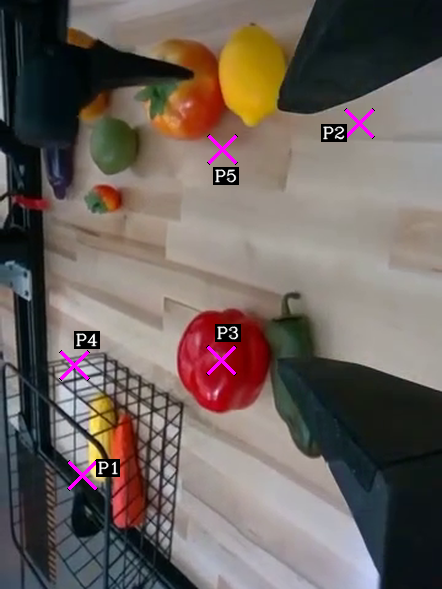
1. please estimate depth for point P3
12.8 inches
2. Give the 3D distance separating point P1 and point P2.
25.8 inches
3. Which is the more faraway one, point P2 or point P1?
point P1
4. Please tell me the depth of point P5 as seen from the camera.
14.2 inches
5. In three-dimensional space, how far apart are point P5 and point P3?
7.5 inches
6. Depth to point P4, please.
23.8 inches
